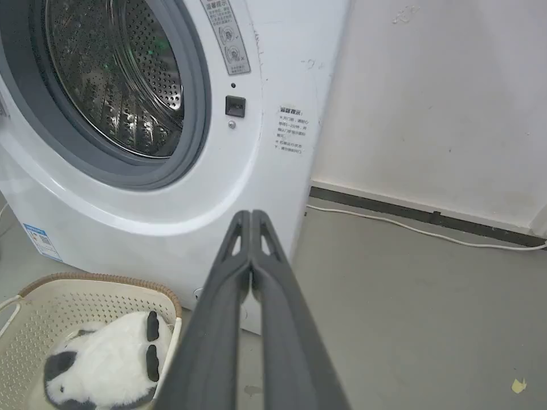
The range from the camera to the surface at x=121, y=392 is 39.9 cm.
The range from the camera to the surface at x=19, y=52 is 35.9 cm.
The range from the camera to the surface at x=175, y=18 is 26.4 cm.
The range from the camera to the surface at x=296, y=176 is 31.9 cm.
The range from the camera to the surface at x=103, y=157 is 45.7 cm.
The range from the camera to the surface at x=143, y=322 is 46.6 cm.
